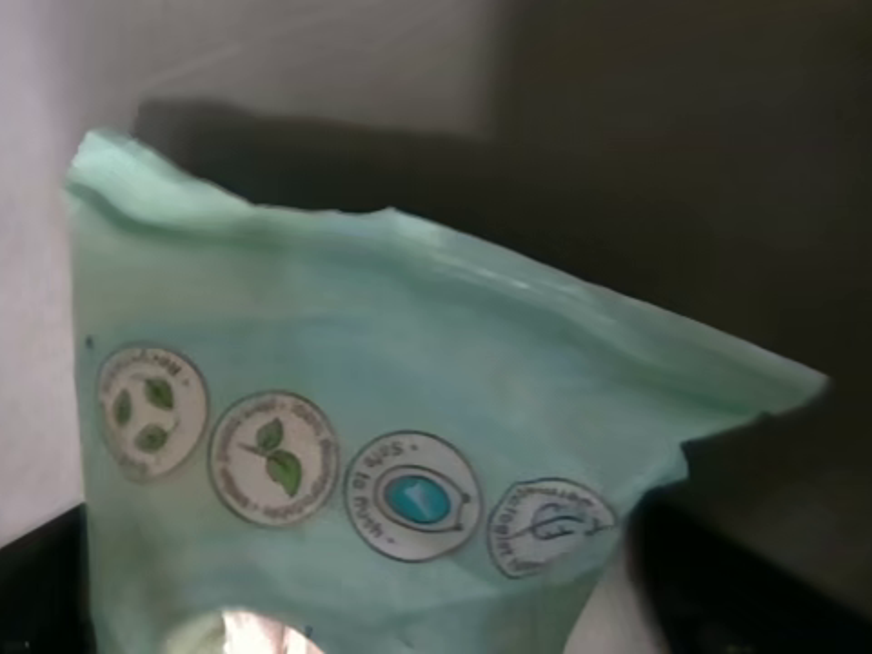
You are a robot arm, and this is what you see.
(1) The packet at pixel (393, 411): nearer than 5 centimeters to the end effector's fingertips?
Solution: Yes
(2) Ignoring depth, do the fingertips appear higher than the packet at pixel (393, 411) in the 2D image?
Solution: No
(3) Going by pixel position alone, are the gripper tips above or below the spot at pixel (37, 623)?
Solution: Above
